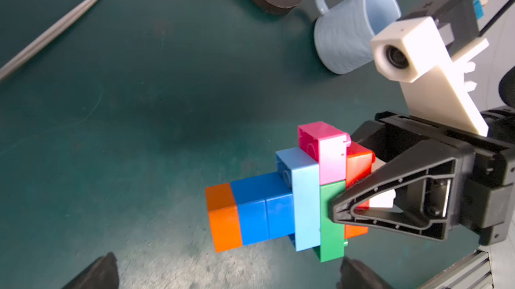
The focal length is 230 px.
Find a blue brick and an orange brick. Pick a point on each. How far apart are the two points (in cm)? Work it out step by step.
Blue brick: pixel (296, 167), depth ≈ 16.5 cm
Orange brick: pixel (222, 207), depth ≈ 16.1 cm
Difference across the image ≈ 5.8 cm
Depth difference = 16.5 - 16.1 = 0.4 cm
Distance = √(difference across the image² + depth difference²) = √(5.8² + 0.4²) = 5.8 cm
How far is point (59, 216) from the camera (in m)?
0.212
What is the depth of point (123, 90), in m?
0.247
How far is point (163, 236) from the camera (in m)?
0.248
